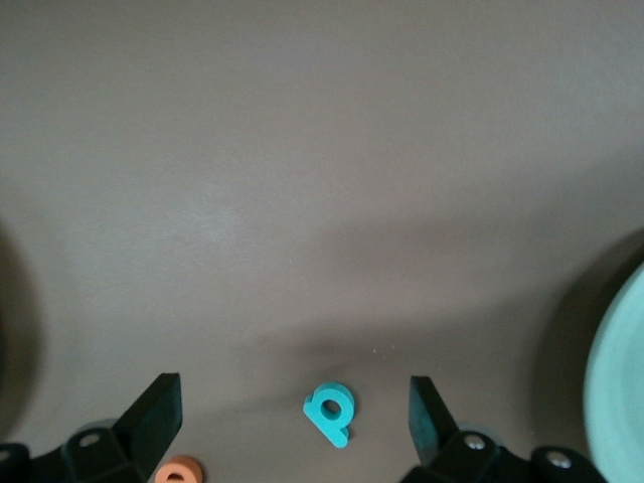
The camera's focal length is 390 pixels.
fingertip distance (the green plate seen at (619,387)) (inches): 6
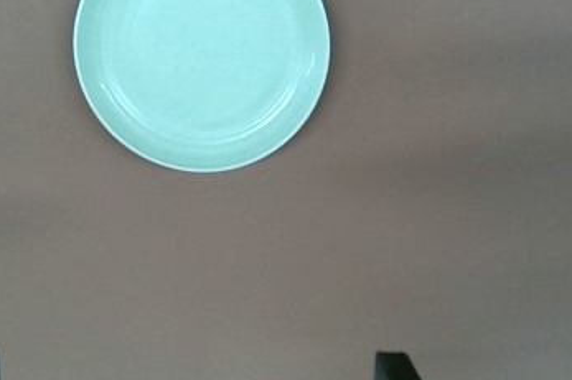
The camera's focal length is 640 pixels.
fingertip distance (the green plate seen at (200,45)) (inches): 15
